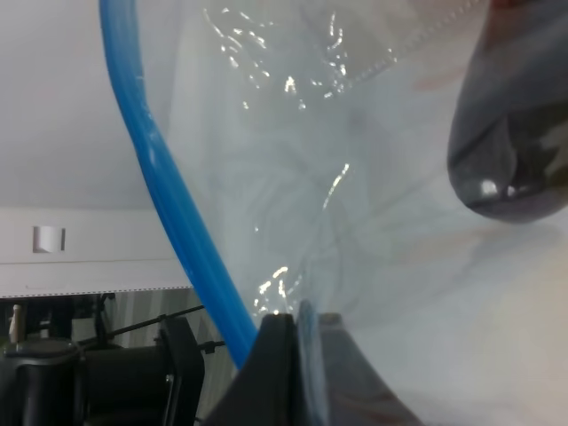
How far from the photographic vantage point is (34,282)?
1508mm

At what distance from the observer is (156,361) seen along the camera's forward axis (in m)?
0.615

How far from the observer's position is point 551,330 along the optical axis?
0.858ft

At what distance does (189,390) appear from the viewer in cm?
60.7

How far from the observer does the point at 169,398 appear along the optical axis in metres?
0.615

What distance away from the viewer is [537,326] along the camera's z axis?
0.875 ft

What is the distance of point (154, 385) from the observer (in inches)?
23.66

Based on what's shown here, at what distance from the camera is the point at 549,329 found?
262mm

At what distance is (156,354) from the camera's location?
0.625 m
